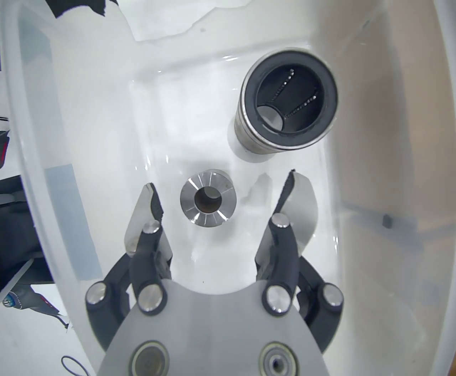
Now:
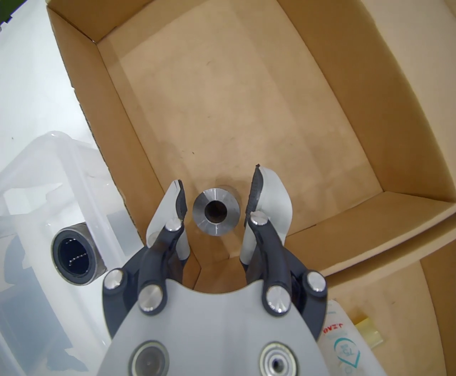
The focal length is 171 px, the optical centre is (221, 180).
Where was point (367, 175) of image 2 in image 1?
out of view
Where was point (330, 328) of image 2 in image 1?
out of view
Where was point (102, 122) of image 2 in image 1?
out of view
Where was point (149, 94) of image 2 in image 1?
out of view
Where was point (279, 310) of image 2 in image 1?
on the gripper
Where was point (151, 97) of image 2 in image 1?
out of view
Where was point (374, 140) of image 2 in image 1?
out of view
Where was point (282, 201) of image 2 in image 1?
moved
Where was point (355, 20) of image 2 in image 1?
out of view
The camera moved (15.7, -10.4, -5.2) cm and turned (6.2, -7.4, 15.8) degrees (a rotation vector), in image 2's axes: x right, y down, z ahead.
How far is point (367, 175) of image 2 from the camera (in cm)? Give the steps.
In image 1: out of view, so can't triangulate
Estimated depth: about 15.5 cm
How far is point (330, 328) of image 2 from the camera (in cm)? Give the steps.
In image 1: out of view, so can't triangulate
Estimated depth: about 12.9 cm
